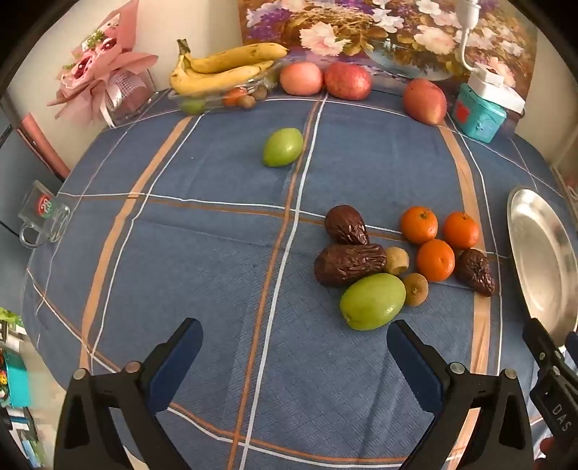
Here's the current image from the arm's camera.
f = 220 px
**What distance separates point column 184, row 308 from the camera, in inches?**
6.9 inches

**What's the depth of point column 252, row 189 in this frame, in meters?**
0.219 meters

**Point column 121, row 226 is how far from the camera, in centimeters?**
22.0 centimeters

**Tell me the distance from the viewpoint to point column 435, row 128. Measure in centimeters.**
24.5 centimeters

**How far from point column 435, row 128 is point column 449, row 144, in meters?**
0.038 meters

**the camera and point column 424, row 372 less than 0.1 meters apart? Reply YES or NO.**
YES

